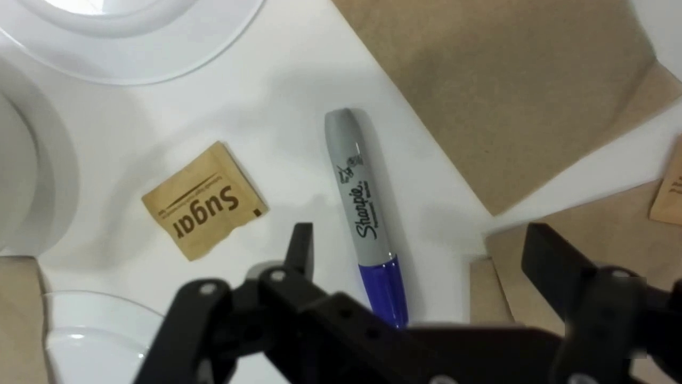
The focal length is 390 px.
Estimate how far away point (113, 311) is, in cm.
25.6
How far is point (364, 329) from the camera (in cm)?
8.6
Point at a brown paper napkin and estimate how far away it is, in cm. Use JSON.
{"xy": [501, 96], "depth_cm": 20.1}
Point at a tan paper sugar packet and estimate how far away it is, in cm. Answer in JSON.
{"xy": [205, 201], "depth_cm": 22.5}
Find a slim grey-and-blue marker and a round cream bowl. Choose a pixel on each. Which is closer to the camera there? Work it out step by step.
Slim grey-and-blue marker: at (365, 213), depth ~ 21.3 cm
Round cream bowl: at (13, 170), depth ~ 19.2 cm
Compare the depths: 19.2 < 21.3
Answer: round cream bowl
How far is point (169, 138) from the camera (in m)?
0.22
